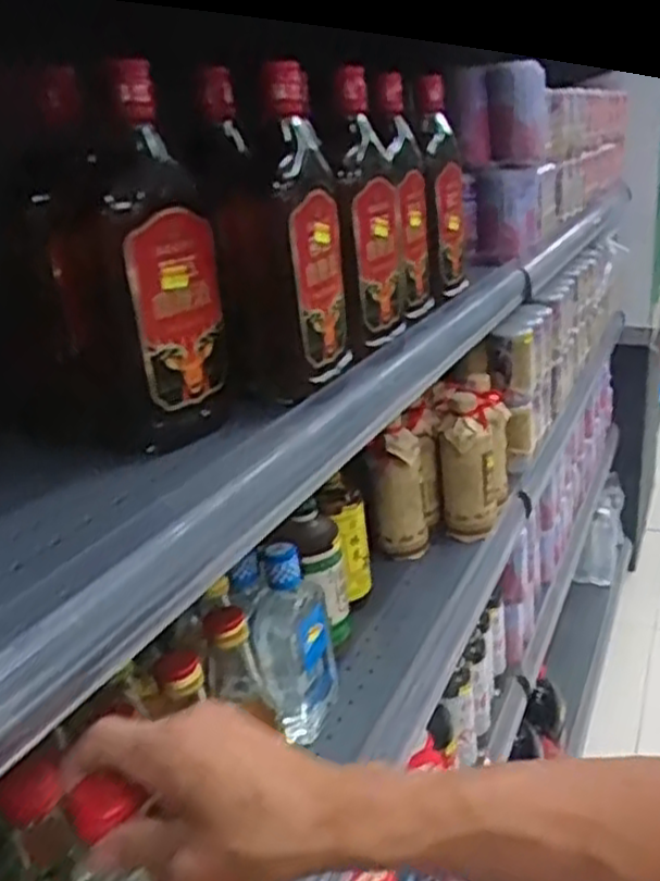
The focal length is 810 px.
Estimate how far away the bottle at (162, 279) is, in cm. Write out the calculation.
Edge pixels: (127, 58), (169, 451)
Real size ~ 25.0 cm
Apparent size = sqrt((169 - 127)**2 + (451 - 58)**2) = 395 px
Distance = focal length * real size / apparent size = 810 * 25.0 / 395 = 51.3 cm
